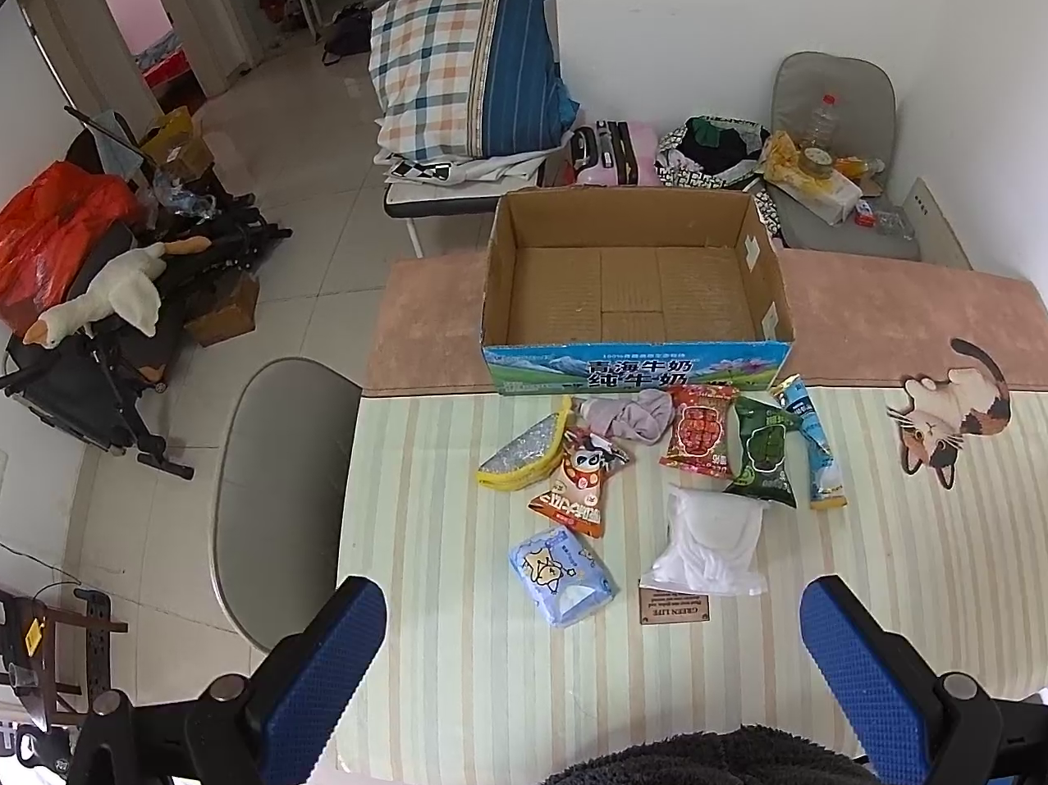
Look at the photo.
* **the blue tissue pack near (x=562, y=576) est. width:** 79 mm
* **deeper of the empty cardboard box and the red pack near (x=700, y=432):** the empty cardboard box
* **camera proximity the white bag near (x=708, y=543) vs the pink cloth:** the white bag
* **depth order the cat-shaped mat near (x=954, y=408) vs the small brown card - farther:** the cat-shaped mat
